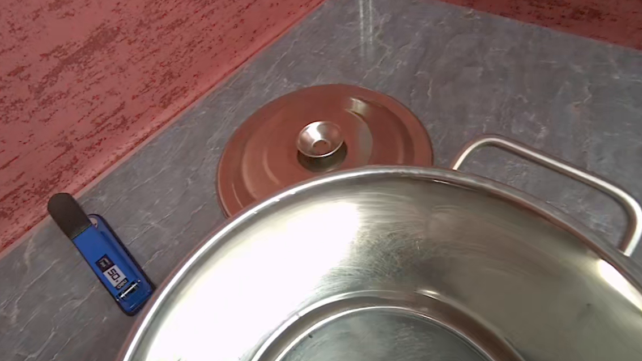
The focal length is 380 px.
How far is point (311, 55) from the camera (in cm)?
60.6
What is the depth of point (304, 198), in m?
0.24
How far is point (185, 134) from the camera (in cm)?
54.2
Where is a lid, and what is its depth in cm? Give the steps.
Pixel: (328, 128)
Edge pixels: (219, 164), (414, 115)
Size in pixels = sqrt((414 - 219)^2 + (164 - 115)^2) = 201 px
Physical size ≈ 25.8 cm
Depth = focal length * physical size / size in pixels = 380 * 25.8 / 201 = 48.8 cm
